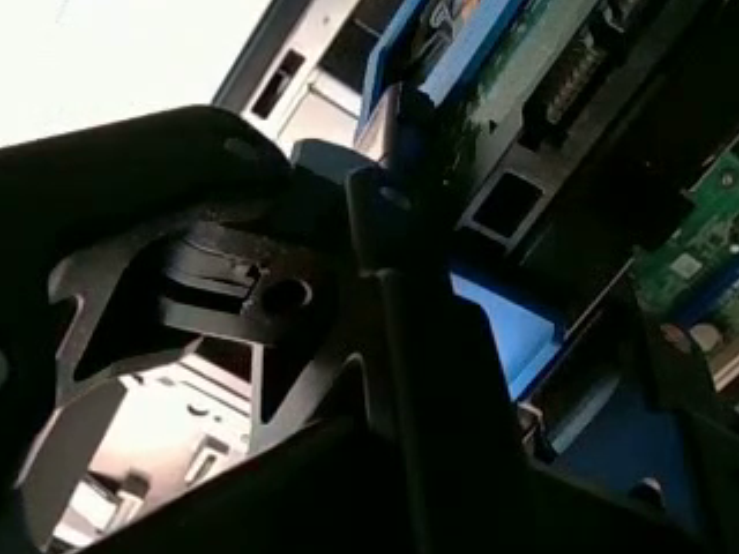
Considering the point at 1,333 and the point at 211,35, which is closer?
the point at 1,333

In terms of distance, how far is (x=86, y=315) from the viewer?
95 millimetres

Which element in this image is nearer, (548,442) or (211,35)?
(548,442)

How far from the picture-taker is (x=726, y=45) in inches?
4.35

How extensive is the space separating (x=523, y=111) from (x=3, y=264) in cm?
7.0

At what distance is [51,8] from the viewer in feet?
1.53

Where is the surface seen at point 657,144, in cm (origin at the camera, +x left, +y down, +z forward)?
(-3.8, -1.8, 11.8)

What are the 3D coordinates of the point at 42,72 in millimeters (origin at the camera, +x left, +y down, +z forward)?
(172, -108, 487)

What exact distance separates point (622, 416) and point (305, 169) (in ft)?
0.17

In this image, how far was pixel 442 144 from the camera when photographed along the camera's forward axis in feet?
0.47

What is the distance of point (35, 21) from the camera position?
0.47m

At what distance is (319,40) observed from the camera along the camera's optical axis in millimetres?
283

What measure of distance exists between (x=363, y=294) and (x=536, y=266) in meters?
0.04

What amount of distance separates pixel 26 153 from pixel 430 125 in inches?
2.78

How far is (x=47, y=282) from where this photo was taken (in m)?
0.08

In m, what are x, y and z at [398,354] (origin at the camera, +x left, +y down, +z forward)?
(-0.003, 0.007, 0.088)

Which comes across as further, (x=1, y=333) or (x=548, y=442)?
(x=548, y=442)

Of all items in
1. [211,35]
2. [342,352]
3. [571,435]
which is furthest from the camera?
[211,35]

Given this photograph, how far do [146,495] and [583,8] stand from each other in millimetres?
587

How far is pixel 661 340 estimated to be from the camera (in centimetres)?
12.5

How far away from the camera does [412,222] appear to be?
113mm

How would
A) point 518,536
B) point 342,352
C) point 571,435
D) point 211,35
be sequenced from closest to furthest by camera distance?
point 518,536
point 342,352
point 571,435
point 211,35
